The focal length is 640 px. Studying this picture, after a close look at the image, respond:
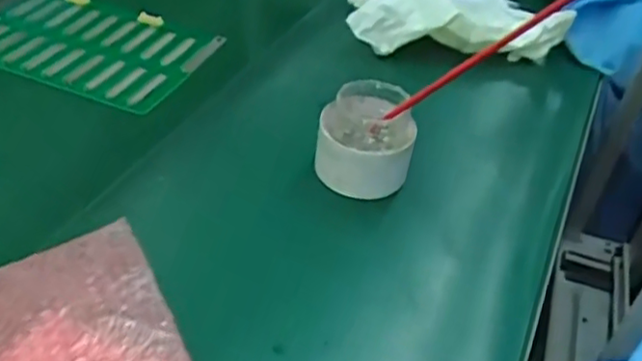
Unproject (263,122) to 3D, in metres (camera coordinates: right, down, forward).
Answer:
(-0.053, -0.054, 0.590)

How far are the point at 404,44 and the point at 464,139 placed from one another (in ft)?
0.498

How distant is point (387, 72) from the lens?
79.2 cm

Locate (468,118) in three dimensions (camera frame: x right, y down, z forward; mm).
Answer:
(167, -70, 728)

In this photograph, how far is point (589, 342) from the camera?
0.754m

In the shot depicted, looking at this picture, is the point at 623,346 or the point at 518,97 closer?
the point at 623,346

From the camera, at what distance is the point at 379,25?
0.798 metres

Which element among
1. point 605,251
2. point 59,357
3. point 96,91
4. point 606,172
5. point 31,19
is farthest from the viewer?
point 606,172

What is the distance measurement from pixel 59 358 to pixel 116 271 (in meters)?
0.073

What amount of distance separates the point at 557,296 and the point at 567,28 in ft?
1.092

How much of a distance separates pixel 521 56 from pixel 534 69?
3.1 cm

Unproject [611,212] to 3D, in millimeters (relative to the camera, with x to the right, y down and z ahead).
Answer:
(466, 52, 1029)

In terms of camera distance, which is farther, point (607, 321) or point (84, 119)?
point (607, 321)

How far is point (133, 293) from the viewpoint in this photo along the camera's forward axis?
0.423m

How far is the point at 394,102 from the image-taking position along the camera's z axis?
58.7 centimetres

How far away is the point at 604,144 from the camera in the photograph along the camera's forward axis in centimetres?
86.4

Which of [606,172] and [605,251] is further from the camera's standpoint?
[606,172]

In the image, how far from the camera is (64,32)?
29.27 inches

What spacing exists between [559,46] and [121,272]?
0.651 m

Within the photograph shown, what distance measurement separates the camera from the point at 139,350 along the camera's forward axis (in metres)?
0.385

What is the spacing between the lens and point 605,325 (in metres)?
0.752

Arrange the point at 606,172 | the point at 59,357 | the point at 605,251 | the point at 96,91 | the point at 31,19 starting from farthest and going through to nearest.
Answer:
the point at 606,172
the point at 605,251
the point at 31,19
the point at 96,91
the point at 59,357

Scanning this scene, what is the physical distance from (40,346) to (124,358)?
54 mm
